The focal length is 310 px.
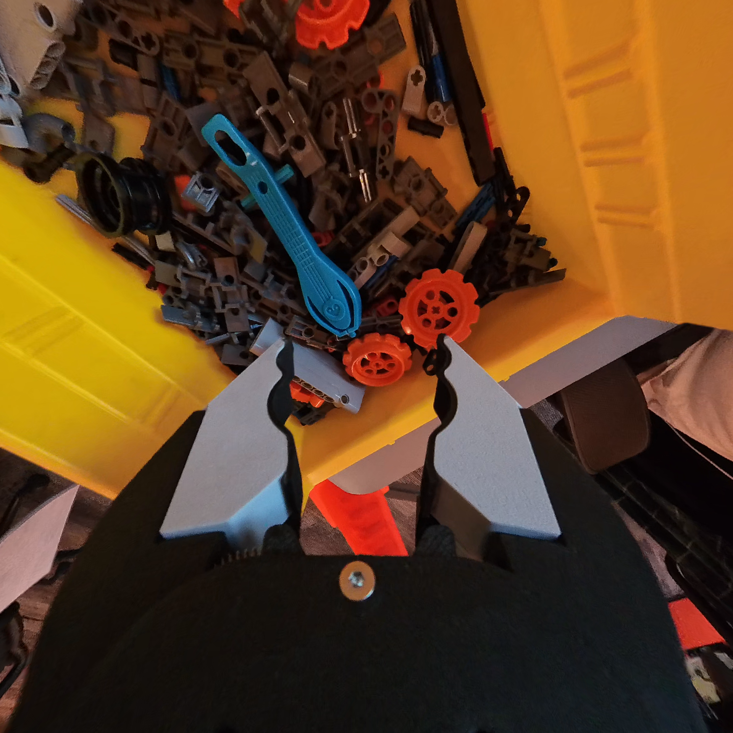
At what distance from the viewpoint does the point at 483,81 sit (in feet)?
0.426

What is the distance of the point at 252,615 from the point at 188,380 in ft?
0.439

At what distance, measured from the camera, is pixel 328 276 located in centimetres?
14.3

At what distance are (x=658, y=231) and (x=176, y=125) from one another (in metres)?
0.188

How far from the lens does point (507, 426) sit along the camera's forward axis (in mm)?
85

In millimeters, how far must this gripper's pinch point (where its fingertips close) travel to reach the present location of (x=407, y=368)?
40

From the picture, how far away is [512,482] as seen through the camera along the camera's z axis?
0.229 feet

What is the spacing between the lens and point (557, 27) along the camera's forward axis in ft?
0.302

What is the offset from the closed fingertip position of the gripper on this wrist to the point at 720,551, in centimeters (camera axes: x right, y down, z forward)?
(52.0, 28.6, 29.9)

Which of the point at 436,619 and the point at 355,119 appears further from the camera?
the point at 355,119

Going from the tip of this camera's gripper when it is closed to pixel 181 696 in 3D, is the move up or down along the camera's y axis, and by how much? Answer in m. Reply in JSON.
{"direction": "down", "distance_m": 0.057}

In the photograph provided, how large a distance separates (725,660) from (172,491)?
455.1cm

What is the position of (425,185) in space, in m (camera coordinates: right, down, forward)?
(0.028, -0.086, 0.147)

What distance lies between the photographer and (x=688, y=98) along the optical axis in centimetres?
7.8

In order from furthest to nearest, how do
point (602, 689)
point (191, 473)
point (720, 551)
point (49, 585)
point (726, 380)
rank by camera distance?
1. point (49, 585)
2. point (720, 551)
3. point (726, 380)
4. point (191, 473)
5. point (602, 689)

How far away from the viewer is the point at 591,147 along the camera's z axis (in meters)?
0.107

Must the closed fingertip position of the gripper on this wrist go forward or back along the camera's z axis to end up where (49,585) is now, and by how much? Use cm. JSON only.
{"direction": "forward", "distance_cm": 135.5}

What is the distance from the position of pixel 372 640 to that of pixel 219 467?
49 millimetres

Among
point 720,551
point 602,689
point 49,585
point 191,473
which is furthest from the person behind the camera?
point 49,585

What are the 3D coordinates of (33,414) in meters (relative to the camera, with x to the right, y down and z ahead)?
(-0.108, 0.016, 0.100)

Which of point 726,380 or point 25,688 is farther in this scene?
point 726,380

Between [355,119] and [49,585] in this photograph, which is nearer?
[355,119]

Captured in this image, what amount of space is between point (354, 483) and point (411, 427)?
12.7cm

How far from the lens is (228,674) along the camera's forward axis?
41 millimetres

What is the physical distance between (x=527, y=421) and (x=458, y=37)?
14.4 cm

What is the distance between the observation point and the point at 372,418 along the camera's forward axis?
184 millimetres

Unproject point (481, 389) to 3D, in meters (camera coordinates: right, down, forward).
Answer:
(0.037, 0.007, 0.098)
